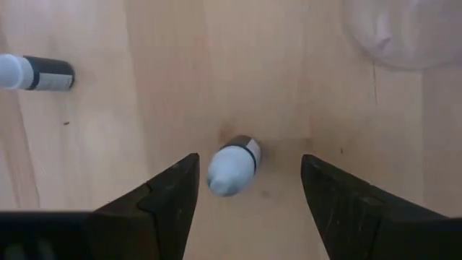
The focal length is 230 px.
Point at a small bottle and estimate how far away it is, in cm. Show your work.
Location: (233, 166)
Endpoints: (218, 150), (249, 181)
Apparent span = √((249 − 218)² + (181 − 150)²) = 44 px
Real span ≈ 1.9 cm
Depth = focal length × real span ÷ apparent span = 230 × 1.9 ÷ 44 = 9.9 cm
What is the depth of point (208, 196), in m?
0.14
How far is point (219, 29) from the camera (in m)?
0.12
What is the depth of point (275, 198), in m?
0.13
